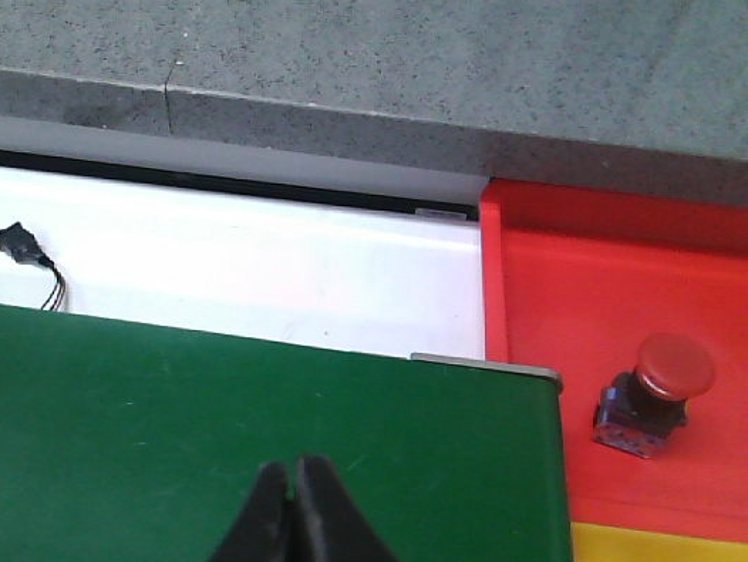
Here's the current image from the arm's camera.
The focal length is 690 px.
(1) The red tray near (x=549, y=271) would linger in the frame longest under a pan in which direction, right or left?
Solution: Right
(2) Were the red tray near (x=549, y=271) exchanged with an item placed at the very middle of the picture, in which direction, right or left, would the red tray near (x=549, y=271) be carried?
Solution: Left
